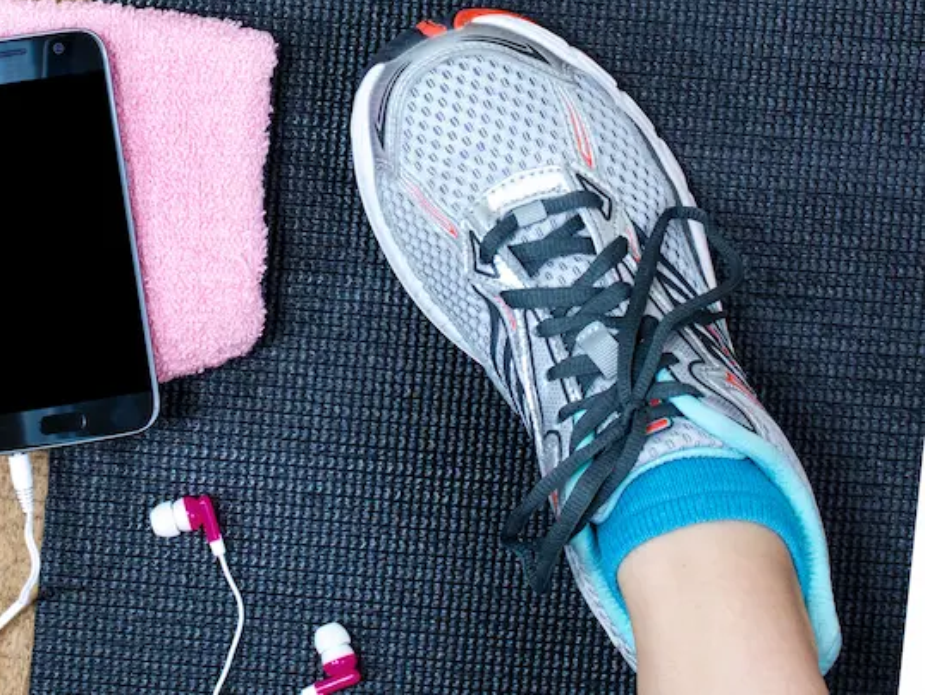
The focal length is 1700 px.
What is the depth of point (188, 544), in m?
0.605
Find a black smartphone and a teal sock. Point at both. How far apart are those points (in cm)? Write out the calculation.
Black smartphone: pixel (33, 241), depth ≈ 57.9 cm
Teal sock: pixel (695, 506), depth ≈ 52.2 cm
Gap in the image plane ≈ 22.7 cm
Depth gap = 57.9 - 52.2 = 5.7 cm
Total distance = √(gap in the image plane² + depth gap²) = √(22.7² + 5.7²) = 23.4 cm
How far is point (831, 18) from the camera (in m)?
0.609
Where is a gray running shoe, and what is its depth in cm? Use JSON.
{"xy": [564, 279], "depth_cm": 58.0}
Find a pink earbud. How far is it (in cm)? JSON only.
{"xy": [188, 520], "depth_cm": 59.6}
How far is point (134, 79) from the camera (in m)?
0.591
